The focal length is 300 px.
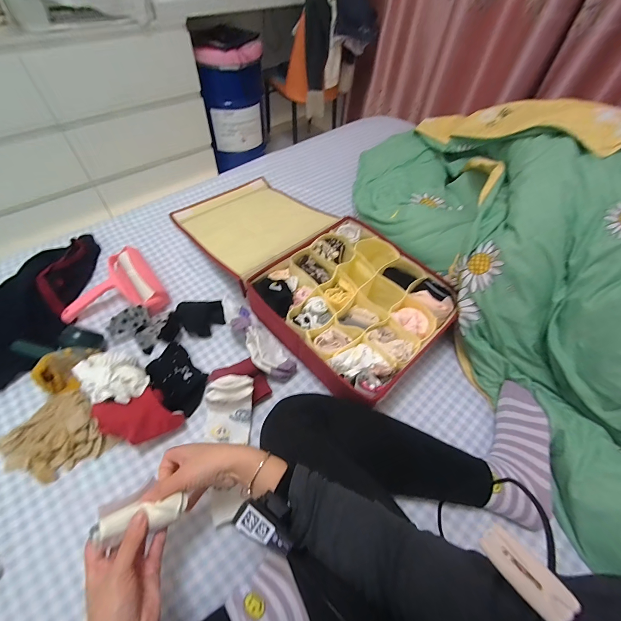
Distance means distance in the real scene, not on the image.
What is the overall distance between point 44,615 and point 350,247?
75.6 centimetres

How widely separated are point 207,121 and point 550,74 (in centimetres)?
146.5

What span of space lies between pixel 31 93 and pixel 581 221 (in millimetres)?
1670

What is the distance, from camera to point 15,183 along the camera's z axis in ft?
4.032

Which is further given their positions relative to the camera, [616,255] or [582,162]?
[582,162]

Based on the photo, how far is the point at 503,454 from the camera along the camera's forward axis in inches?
20.52

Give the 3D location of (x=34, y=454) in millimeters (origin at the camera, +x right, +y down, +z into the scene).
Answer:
(-430, 225, 467)

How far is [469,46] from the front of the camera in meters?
1.343

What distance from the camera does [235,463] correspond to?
365 mm

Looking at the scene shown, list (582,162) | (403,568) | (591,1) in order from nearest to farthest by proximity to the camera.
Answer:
(403,568) → (582,162) → (591,1)

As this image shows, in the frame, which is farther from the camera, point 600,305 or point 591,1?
point 591,1

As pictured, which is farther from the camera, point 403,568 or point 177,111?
point 177,111

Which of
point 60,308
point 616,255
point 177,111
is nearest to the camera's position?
point 616,255

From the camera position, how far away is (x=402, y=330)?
0.581 meters

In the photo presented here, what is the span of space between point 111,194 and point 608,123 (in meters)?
1.710

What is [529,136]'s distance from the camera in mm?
608

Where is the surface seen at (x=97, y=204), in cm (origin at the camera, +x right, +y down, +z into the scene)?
(-98.2, -48.7, 137.8)

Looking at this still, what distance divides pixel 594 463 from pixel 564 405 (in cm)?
10.4

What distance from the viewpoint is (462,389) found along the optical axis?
24.16 inches

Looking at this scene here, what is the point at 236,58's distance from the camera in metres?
1.358

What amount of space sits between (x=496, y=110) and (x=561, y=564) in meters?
0.941

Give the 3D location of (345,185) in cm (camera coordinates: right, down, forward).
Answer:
(11.3, -40.1, 95.8)

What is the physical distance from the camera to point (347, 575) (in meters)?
0.325
